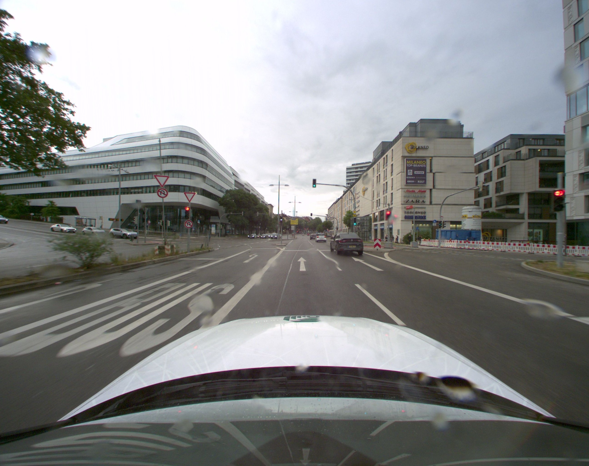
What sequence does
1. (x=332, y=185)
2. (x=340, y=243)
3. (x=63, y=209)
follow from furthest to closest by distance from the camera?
(x=63, y=209) > (x=332, y=185) > (x=340, y=243)

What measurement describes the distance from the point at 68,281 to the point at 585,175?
49.1m

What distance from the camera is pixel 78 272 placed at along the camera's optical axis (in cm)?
772

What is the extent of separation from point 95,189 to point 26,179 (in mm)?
31546

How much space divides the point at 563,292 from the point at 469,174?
161 ft

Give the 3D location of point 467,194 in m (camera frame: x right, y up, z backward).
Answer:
(33.98, 7.37, -44.24)

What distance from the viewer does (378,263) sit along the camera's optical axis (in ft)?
35.7

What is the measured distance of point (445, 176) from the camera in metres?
44.1

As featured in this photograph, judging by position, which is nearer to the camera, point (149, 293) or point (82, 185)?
point (149, 293)

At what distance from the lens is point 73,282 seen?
713 cm

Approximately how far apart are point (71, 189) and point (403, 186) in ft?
300

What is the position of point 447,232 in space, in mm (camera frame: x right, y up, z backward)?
(20915, -162, -31054)

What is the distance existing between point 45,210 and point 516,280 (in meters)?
98.5

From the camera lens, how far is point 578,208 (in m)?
28.0

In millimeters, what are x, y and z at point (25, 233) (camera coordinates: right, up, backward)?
(-45884, -228, -37072)

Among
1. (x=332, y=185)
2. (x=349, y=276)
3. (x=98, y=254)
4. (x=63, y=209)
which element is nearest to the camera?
(x=349, y=276)

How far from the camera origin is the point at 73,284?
6979mm

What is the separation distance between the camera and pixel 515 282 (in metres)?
6.69

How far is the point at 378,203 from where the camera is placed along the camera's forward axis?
58.5m

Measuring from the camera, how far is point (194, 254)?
15.9 m

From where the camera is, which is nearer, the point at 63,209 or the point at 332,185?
the point at 332,185

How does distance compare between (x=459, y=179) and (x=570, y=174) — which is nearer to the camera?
(x=570, y=174)

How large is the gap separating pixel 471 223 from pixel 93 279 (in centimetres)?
4210
